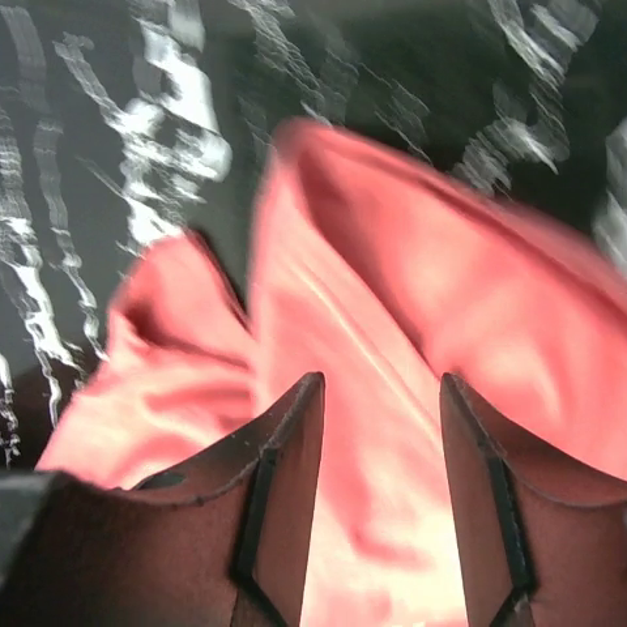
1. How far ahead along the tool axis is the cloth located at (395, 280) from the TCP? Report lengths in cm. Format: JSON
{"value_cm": 7.5}
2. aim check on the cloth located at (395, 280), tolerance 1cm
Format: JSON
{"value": false}
